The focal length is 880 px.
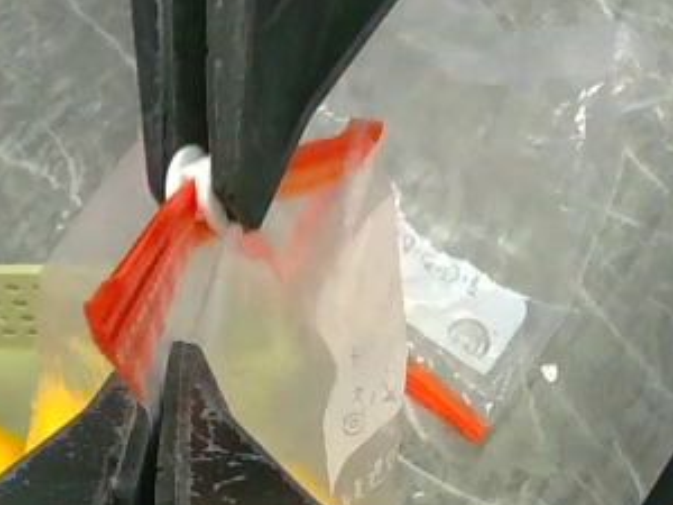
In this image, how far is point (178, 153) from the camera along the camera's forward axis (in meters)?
0.160

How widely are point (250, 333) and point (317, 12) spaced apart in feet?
0.214

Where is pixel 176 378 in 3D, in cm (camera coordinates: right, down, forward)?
(-2.4, 1.9, 12.8)

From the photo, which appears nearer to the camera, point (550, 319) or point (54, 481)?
point (54, 481)

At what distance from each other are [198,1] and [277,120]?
0.086 ft

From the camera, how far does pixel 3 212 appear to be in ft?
1.789

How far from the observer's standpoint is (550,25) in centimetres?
64.6

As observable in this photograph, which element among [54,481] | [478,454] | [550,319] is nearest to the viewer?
[54,481]

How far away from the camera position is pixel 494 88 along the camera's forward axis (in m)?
0.613

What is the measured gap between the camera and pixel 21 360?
48.8cm

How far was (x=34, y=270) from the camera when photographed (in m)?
0.427

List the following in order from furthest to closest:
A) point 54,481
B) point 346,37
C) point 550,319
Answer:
point 550,319 > point 346,37 > point 54,481

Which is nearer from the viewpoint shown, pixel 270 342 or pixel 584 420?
pixel 270 342

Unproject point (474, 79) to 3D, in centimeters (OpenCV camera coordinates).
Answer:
(9.2, -11.8, 61.7)

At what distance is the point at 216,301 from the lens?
0.164 m

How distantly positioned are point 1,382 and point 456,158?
1.033ft

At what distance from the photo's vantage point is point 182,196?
15.5 centimetres

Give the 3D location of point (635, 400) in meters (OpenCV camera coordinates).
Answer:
(0.159, 0.080, 0.500)

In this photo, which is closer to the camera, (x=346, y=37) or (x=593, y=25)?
(x=346, y=37)

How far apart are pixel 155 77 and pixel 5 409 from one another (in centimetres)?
36.9

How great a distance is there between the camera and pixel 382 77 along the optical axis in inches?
24.25

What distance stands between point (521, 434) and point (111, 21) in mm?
409
